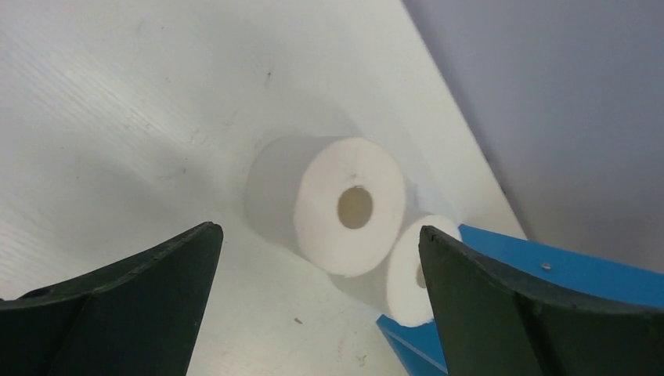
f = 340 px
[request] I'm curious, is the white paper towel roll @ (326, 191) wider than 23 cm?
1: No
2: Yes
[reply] 1
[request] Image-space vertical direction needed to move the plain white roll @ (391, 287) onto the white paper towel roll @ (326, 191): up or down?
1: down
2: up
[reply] 2
